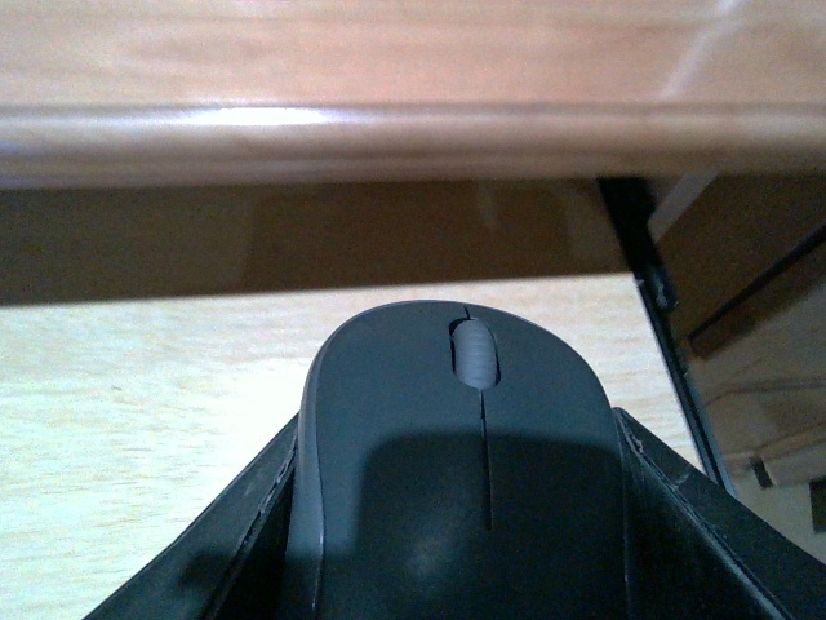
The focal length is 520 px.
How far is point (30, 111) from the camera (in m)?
0.119
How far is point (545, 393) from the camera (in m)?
0.093
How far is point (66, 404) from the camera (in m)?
0.148
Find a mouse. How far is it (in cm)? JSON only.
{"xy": [457, 491], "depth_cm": 7.8}
